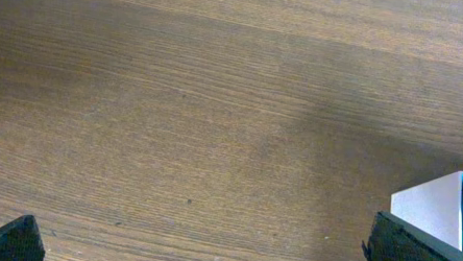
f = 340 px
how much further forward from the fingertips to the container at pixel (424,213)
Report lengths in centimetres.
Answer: About 13.0 cm.
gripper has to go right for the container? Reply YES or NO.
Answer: YES.
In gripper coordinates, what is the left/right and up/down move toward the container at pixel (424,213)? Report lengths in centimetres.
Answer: Right 16.9 cm and down 11.3 cm.
